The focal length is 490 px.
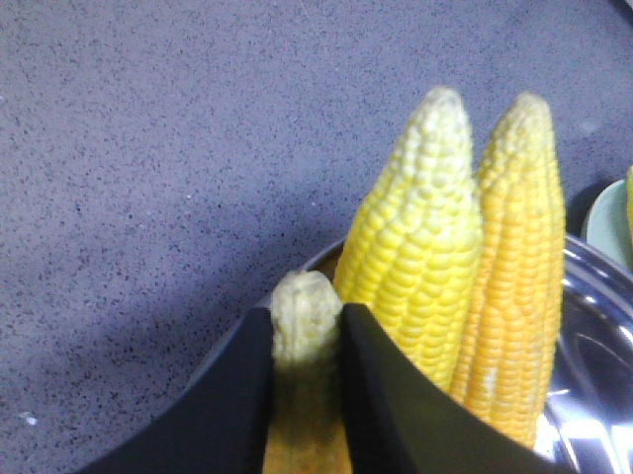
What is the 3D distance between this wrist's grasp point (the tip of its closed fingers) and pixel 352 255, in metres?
0.04

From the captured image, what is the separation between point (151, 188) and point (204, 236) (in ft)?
0.15

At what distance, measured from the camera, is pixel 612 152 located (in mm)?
485

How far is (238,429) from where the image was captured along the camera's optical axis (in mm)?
69

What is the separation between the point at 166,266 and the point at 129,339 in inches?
1.88

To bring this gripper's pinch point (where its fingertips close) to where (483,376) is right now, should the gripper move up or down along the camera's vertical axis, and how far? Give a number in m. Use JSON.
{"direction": "down", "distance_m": 0.030}

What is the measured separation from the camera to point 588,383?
0.25 meters

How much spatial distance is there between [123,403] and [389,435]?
0.23 metres

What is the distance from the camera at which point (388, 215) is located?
137mm

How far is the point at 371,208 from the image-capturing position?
0.14m

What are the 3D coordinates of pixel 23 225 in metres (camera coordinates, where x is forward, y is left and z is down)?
(0.287, 0.164, 0.005)

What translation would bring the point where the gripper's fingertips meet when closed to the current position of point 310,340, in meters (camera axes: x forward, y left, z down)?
(-0.019, -0.001, -0.005)

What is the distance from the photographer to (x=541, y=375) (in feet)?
0.63

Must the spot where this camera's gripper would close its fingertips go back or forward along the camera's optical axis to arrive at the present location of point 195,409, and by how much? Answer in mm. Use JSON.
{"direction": "back", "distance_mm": 46}

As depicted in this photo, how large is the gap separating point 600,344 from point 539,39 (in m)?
0.41

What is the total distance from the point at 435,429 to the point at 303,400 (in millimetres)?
45

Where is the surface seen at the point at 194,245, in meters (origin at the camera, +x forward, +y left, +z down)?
(0.313, 0.071, 0.018)

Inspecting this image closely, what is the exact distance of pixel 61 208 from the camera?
0.30 metres

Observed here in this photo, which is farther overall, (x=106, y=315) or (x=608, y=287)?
(x=106, y=315)

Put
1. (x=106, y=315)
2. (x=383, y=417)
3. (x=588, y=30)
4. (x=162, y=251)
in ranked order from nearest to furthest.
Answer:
(x=383, y=417)
(x=106, y=315)
(x=162, y=251)
(x=588, y=30)

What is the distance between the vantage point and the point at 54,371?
0.855ft

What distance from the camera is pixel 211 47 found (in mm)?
387

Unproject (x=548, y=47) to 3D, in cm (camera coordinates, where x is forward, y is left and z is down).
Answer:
(53.0, -26.0, -18.2)

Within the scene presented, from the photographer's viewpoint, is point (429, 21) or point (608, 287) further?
point (429, 21)

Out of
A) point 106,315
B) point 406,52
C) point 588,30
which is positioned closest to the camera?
point 106,315

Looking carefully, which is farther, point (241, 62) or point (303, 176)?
point (241, 62)

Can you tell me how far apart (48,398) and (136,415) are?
0.147 feet
